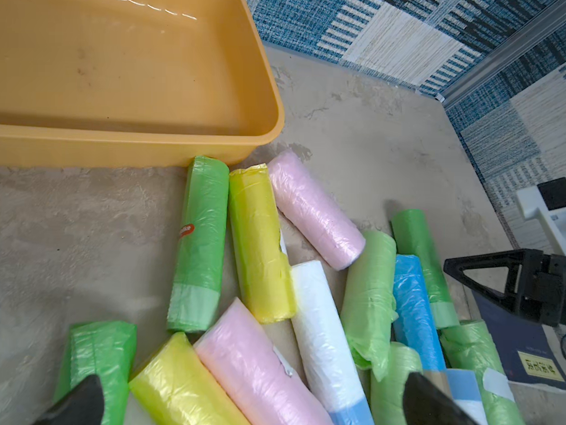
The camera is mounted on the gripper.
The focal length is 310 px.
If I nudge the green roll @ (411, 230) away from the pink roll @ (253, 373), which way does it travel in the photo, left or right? Right.
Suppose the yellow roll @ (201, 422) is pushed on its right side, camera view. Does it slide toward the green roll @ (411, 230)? No.
